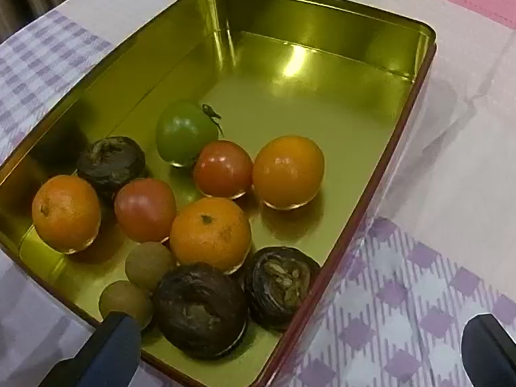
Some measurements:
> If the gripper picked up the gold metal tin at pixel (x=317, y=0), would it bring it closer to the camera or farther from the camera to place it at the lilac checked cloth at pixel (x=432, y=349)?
closer
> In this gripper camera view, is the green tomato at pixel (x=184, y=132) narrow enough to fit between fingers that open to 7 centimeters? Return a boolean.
true
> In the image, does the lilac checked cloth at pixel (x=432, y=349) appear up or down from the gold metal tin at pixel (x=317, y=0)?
down
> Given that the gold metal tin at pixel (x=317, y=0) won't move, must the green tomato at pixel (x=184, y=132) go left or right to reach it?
right
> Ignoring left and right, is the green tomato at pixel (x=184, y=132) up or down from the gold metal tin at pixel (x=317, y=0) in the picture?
down
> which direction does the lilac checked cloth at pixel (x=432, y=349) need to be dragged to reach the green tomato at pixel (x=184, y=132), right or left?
left
